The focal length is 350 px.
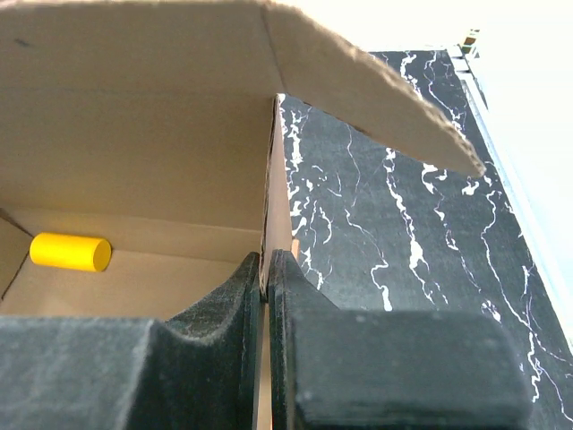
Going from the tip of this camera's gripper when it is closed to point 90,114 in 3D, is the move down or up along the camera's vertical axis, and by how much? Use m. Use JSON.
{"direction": "up", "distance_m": 0.065}

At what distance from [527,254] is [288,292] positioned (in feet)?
1.082

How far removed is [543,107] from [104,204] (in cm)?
44.8

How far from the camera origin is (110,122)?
0.544ft

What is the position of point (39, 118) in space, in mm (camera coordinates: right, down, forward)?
(-120, -48, 168)

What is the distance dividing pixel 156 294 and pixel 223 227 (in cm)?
10.3

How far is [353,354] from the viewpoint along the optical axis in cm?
3.3

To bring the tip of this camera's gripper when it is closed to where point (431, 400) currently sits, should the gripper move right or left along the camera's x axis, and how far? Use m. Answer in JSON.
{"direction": "right", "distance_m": 0.020}

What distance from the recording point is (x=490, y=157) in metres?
0.388

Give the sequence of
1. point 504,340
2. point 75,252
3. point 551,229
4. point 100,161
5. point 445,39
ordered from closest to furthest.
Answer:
1. point 504,340
2. point 100,161
3. point 75,252
4. point 551,229
5. point 445,39

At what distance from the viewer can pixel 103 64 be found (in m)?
0.126

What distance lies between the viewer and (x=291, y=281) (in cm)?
10.3

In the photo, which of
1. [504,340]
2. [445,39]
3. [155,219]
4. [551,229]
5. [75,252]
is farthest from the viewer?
[445,39]

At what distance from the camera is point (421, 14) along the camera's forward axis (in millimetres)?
475

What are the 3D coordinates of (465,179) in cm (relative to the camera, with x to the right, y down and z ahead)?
(19.1, -4.1, 37.5)

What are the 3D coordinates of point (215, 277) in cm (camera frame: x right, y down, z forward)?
(-6.4, 5.3, 31.6)

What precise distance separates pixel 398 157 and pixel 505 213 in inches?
4.76

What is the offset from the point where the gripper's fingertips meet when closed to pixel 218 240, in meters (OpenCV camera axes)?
(-0.047, 0.001, 0.134)

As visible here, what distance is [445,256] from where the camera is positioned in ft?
1.084

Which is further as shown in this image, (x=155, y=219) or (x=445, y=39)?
(x=445, y=39)

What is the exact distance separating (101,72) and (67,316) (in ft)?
0.826

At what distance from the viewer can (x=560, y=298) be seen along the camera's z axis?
31.2 centimetres

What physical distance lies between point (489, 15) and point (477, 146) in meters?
0.221

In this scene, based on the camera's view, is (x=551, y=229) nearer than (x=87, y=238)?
No

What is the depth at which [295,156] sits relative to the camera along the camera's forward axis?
0.389 meters

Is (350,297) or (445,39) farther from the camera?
(445,39)

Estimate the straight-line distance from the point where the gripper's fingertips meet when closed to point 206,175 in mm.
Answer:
77
